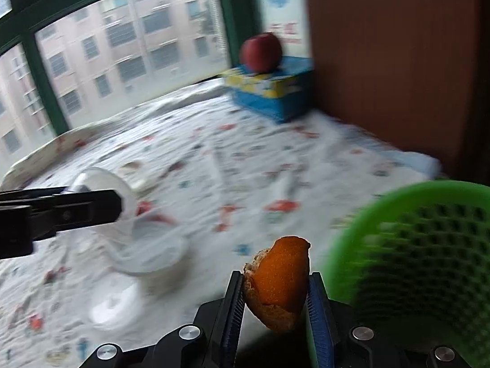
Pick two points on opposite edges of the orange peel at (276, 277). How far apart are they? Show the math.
True size ≈ 4.4 cm
Opposite edges: (274, 332), (278, 238)
Size in pixels = √((278 - 274)² + (332 - 238)²) = 94 px
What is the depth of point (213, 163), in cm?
43.6
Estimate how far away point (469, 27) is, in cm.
19.1
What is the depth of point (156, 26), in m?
0.63
